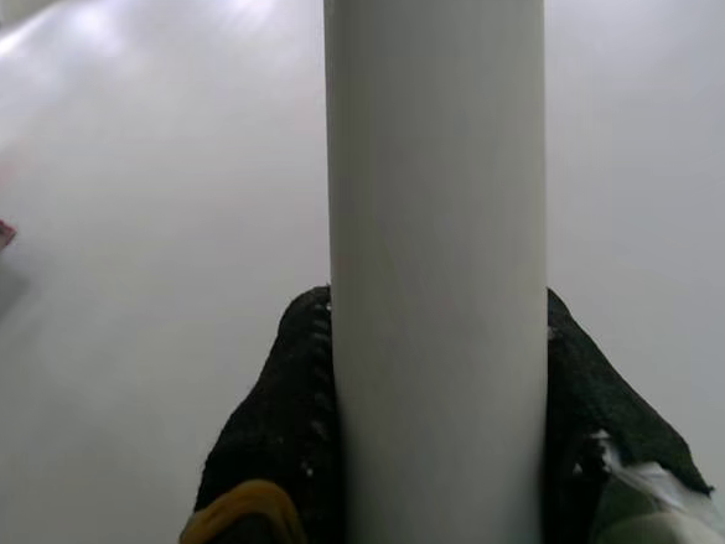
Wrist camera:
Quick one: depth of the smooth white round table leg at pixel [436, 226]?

5.6 centimetres

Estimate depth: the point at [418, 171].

5.7 centimetres

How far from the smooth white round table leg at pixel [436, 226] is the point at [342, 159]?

1.5 centimetres

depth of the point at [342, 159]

6.2 centimetres

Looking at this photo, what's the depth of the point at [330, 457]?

5.9 centimetres

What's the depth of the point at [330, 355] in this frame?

6.9 centimetres

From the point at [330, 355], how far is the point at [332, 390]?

0.6 centimetres

